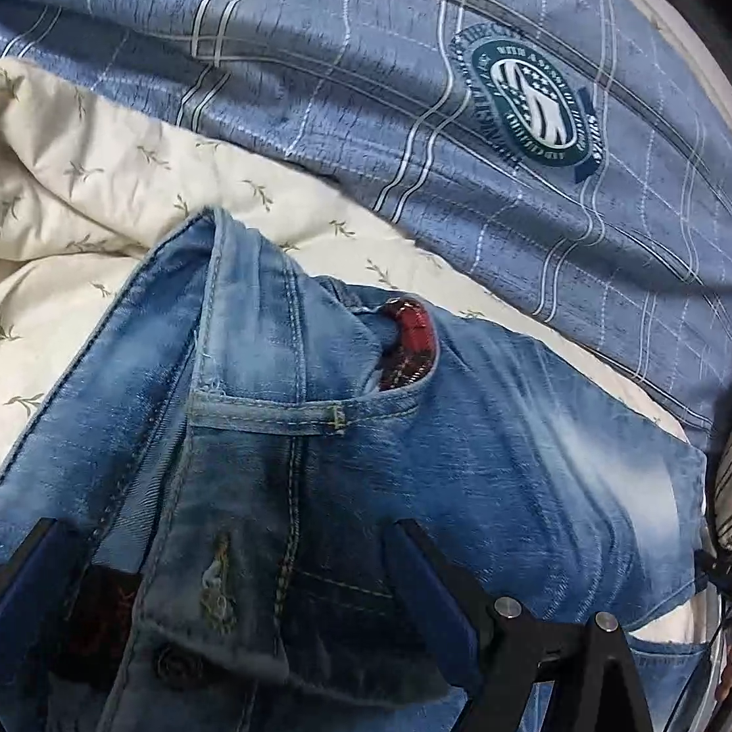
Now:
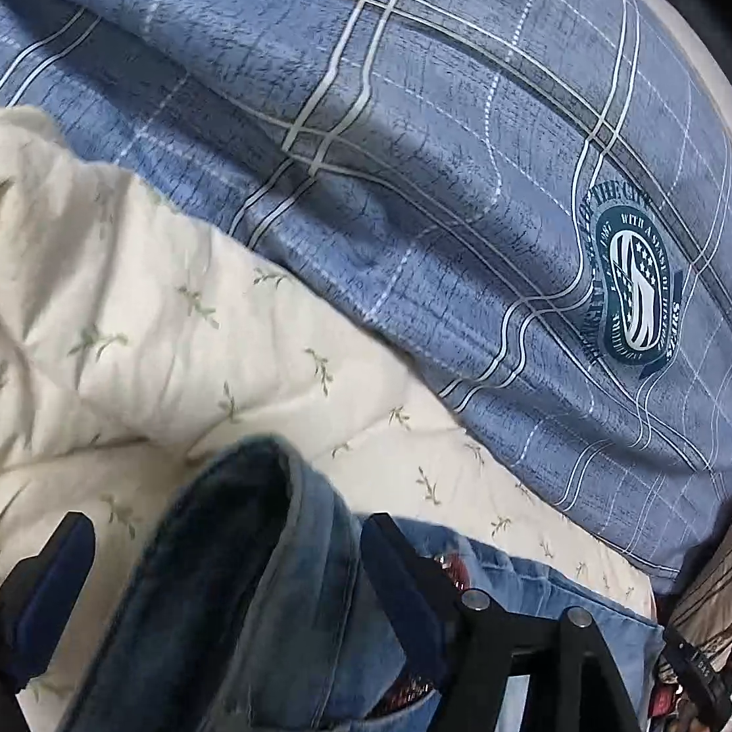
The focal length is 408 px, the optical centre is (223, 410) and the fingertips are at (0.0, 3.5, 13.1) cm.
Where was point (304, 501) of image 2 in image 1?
[225, 231]
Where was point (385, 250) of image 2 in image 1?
[292, 108]
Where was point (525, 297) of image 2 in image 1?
[419, 117]
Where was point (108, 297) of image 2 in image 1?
[88, 150]
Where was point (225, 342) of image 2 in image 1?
[177, 176]
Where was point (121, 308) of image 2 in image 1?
[97, 155]
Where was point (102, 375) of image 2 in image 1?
[87, 188]
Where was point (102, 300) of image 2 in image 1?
[84, 152]
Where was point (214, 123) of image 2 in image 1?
[151, 58]
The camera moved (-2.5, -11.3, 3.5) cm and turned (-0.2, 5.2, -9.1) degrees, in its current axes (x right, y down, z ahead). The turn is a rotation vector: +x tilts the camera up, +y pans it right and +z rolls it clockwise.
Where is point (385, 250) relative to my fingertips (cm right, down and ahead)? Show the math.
In image 1: (292, 108)
Lens distortion: too large to triangulate
Estimated depth ≈ 18.2 cm
Right of the camera ≈ 8.1 cm
Down from the camera ≈ -8.1 cm
From the fingertips = (right, down, depth) − fingertips = (8.1, -8.1, 18.2) − (0.0, 3.5, 13.1) = (8.1, -11.6, 5.1) cm
Between the fingers? no
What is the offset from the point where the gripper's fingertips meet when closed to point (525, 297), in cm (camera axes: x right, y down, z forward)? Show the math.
In image 1: (419, 117)
Lens distortion: too large to triangulate
Estimated depth ≈ 16.9 cm
Right of the camera ≈ 16.3 cm
Down from the camera ≈ -6.1 cm
From the fingertips = (right, down, depth) − fingertips = (16.3, -6.1, 16.9) − (0.0, 3.5, 13.1) = (16.3, -9.6, 3.8) cm
Between the fingers? no
